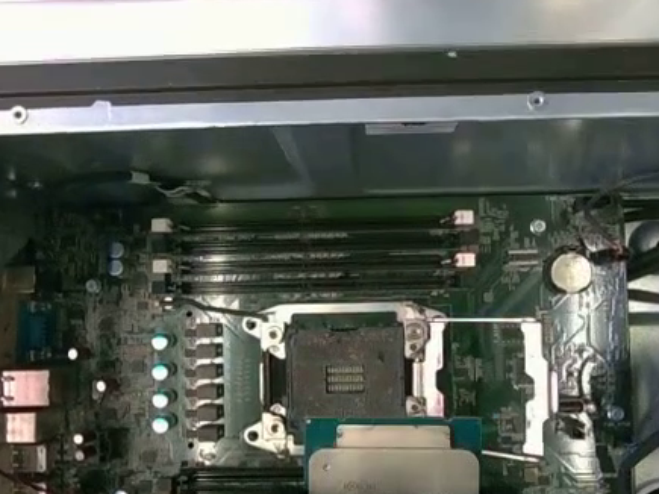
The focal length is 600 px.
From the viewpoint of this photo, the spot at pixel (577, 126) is 19.7 cm away.
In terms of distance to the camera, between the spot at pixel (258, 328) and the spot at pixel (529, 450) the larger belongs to the spot at pixel (258, 328).
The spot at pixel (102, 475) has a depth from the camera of 30.2 cm.
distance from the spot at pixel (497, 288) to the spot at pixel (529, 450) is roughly 8.3 cm
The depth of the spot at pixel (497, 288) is 30.0 cm.
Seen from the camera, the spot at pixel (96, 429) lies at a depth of 30.5 cm.
